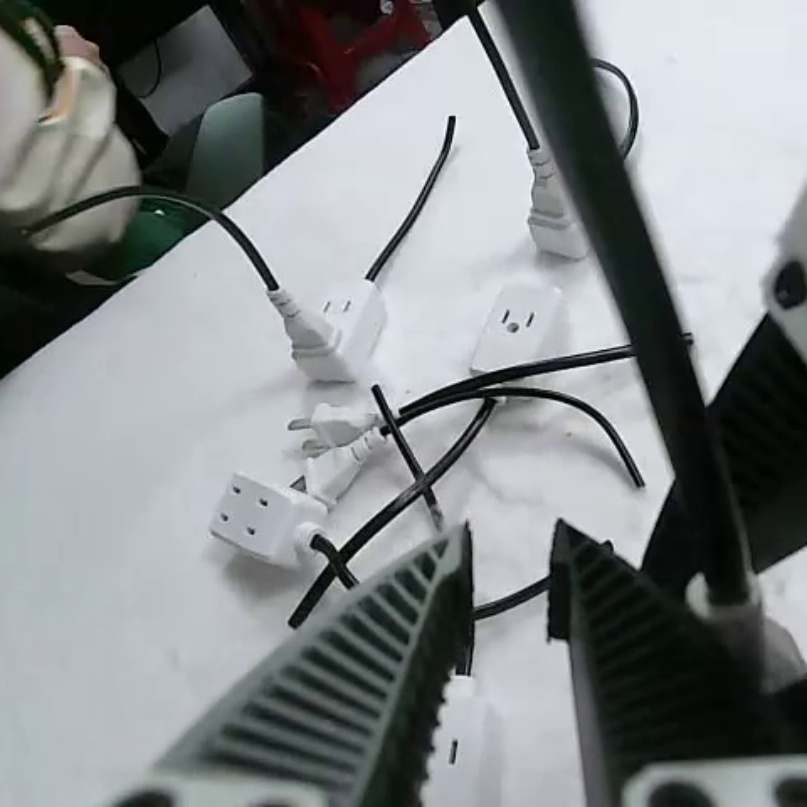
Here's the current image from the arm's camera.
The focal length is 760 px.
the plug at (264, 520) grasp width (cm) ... 2.6
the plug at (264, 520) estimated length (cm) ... 3.7
